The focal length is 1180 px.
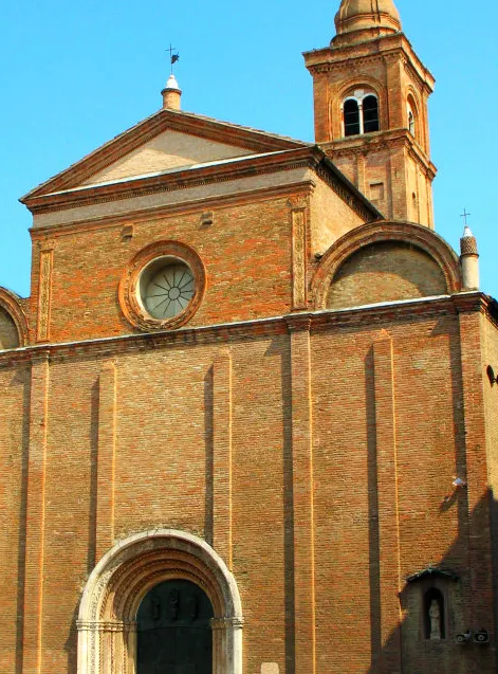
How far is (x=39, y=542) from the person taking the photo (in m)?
26.9

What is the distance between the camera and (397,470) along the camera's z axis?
24515mm

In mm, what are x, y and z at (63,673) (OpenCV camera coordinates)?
(-4096, 7446, 25799)

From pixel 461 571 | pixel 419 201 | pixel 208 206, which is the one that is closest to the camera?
pixel 461 571

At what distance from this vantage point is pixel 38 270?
2927 cm

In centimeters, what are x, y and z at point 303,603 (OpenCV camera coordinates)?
(114, 552, 2431)

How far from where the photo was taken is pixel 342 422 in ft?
82.8

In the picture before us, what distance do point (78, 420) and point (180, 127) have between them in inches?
298

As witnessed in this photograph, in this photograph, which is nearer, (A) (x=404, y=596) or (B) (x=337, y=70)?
(A) (x=404, y=596)

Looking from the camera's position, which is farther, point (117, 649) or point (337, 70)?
point (337, 70)

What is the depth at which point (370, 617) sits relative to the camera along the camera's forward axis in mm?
23908

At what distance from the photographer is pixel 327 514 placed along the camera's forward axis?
2483 centimetres

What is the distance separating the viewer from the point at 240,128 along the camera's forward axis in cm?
2795

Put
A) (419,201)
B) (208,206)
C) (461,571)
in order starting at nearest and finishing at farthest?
(461,571), (208,206), (419,201)

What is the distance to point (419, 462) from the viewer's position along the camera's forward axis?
24424mm

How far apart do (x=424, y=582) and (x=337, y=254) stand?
7.38m

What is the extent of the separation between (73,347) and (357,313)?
701 centimetres

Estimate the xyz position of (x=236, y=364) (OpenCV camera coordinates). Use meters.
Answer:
(-0.28, 0.62, 26.42)

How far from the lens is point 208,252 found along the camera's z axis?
90.4ft

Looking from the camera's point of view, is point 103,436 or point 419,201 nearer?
point 103,436

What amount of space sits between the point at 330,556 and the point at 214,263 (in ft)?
24.0

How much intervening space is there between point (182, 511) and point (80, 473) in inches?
109

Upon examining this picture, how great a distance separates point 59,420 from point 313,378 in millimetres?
6322
